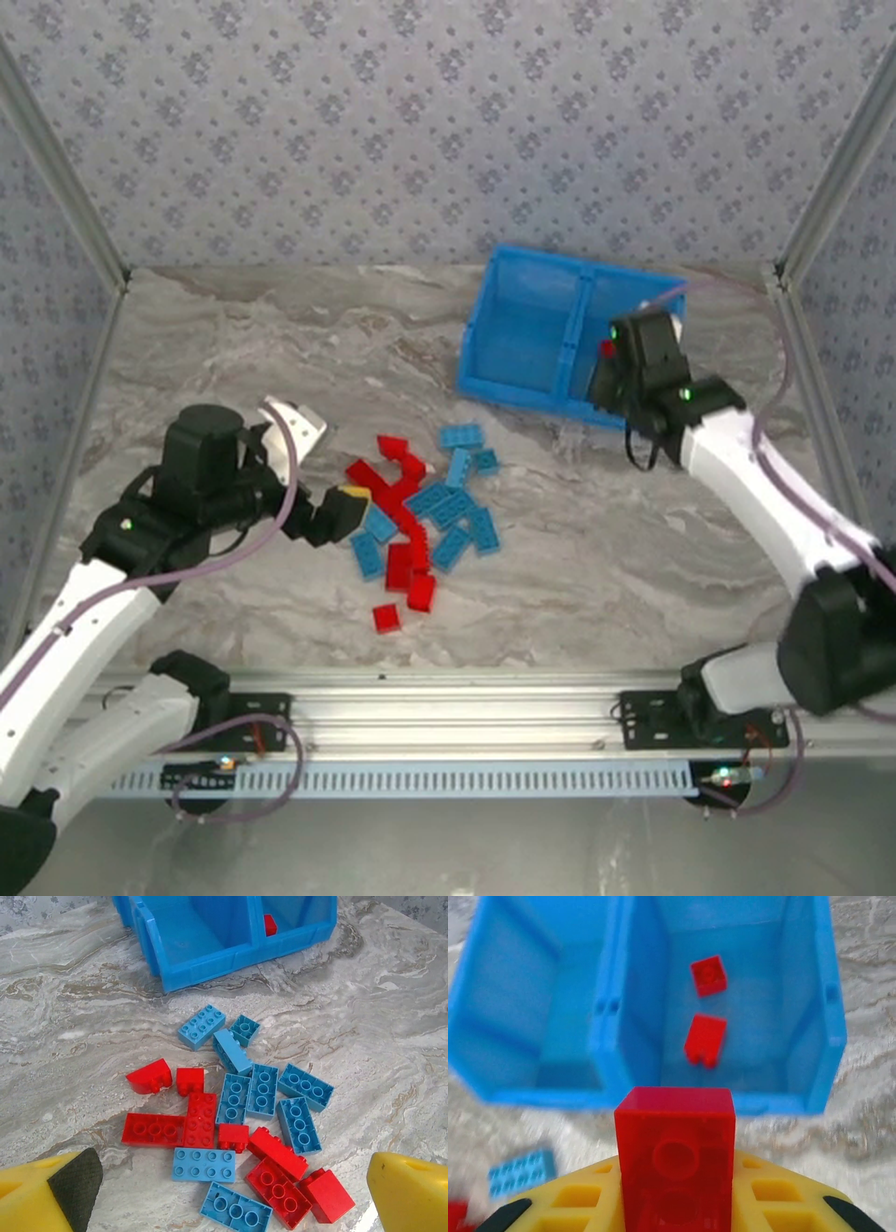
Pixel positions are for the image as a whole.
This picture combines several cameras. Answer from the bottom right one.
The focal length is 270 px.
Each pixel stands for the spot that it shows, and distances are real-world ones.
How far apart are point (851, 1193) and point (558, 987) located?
0.382m

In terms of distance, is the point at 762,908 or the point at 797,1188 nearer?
the point at 797,1188

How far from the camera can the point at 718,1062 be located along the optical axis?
0.278m

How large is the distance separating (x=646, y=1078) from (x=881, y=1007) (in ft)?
0.778

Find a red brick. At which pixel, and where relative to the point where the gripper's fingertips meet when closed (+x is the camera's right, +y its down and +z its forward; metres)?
[676,1151], offset (0.000, -0.014, -0.027)

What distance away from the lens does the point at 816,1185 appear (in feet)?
0.223

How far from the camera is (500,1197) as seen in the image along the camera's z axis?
29.1 cm

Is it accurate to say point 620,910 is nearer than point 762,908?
Yes

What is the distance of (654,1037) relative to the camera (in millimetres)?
268

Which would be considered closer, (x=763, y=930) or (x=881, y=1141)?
(x=881, y=1141)

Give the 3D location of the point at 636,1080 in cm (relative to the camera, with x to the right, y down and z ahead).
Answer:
(-3.0, 1.4, 22.6)

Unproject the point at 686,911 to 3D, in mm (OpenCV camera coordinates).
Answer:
(16, -169, 301)

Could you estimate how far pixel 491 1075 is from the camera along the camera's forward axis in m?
0.264

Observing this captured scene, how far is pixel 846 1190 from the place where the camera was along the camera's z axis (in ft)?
0.746

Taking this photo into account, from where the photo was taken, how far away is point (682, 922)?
315 millimetres

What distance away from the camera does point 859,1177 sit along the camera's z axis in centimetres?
22.8

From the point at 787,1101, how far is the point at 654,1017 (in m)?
0.144

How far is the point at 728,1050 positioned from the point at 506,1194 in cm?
26.6
